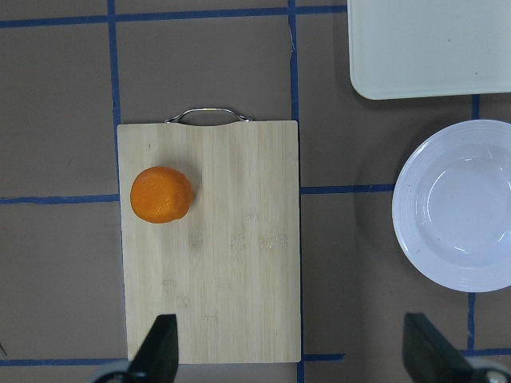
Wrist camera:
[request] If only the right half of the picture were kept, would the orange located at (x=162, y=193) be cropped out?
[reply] yes
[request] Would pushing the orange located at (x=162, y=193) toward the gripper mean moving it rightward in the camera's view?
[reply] yes
